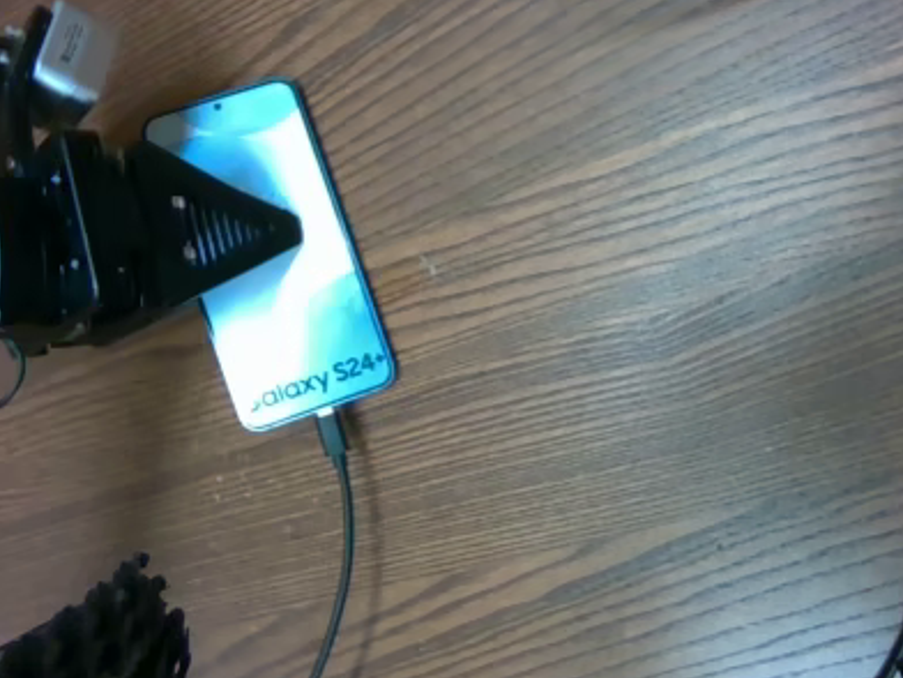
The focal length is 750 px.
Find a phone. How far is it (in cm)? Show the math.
Position in the image: (298, 333)
Endpoints: (218, 94), (322, 407)
Size in pixels = sqrt((322 - 218)^2 + (407 - 94)^2) = 330 px
True size ≈ 16.3 cm
Depth = focal length * true size / size in pixels = 750 * 16.3 / 330 = 37.0 cm
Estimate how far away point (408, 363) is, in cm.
36.4
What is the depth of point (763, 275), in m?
0.31
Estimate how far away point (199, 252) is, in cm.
31.1
